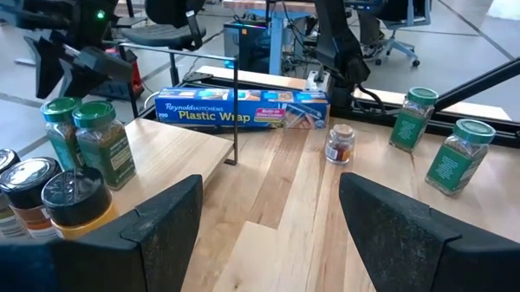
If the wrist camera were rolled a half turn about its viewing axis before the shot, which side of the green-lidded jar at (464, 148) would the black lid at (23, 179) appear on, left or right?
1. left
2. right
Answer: 2
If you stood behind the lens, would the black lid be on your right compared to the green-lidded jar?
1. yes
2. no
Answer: 2
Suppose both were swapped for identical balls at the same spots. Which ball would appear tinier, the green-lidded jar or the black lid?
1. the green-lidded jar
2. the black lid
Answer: 1
